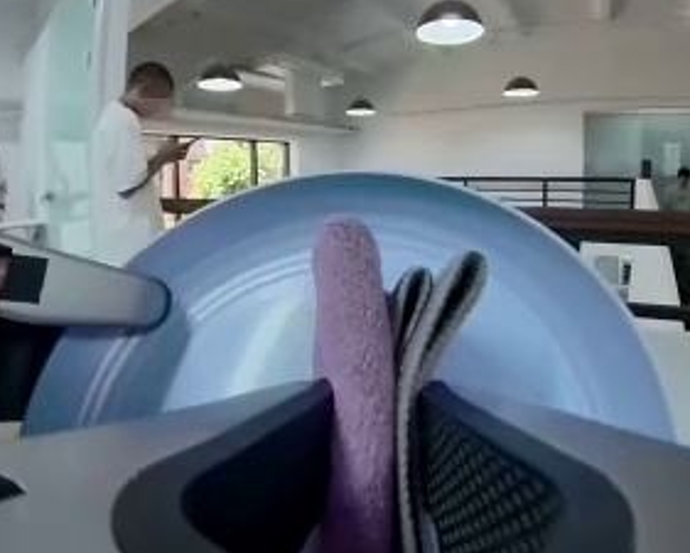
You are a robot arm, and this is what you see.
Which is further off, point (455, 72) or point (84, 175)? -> point (455, 72)
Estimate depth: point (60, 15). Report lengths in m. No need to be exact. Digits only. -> 1.4
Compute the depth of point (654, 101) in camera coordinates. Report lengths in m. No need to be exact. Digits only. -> 4.2
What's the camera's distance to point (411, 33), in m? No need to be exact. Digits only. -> 5.0
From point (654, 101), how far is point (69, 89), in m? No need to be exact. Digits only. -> 7.1
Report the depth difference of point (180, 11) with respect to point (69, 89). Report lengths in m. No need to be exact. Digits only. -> 2.4
